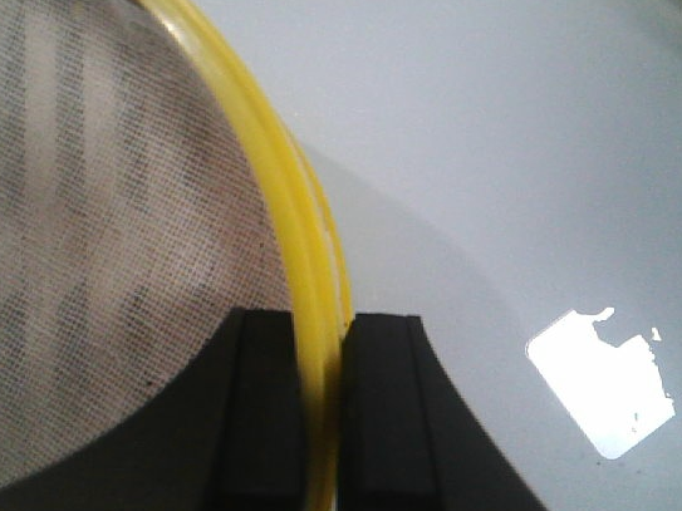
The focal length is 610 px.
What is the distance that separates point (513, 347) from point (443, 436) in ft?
0.573

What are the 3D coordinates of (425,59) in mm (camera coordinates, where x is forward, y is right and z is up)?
(252, 35, 81)

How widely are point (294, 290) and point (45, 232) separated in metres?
0.098

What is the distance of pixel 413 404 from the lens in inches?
3.35

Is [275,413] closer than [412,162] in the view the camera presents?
Yes

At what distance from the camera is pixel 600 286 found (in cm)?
24.6

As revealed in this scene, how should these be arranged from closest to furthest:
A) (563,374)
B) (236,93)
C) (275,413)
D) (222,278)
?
(275,413) < (236,93) < (222,278) < (563,374)

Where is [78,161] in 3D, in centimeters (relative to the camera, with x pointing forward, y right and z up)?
(16.3, -7.0, 2.5)

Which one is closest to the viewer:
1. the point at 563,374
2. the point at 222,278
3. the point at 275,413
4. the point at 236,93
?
the point at 275,413

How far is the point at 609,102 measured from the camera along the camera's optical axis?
0.822 feet

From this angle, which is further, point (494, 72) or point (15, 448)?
point (494, 72)

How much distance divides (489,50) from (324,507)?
20.8 centimetres

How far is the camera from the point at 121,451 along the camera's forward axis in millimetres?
69

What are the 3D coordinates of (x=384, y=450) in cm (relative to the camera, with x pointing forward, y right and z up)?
(7.6, 0.5, -2.3)

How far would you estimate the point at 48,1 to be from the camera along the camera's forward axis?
0.500ft

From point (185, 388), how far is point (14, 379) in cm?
10.6

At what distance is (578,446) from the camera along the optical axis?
0.242 m

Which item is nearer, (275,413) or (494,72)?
(275,413)

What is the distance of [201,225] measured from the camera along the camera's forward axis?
0.523 feet

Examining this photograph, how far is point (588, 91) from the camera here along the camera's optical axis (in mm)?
251

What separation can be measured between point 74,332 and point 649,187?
0.708ft

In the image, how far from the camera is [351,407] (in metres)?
0.088

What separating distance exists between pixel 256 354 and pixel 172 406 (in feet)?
0.065
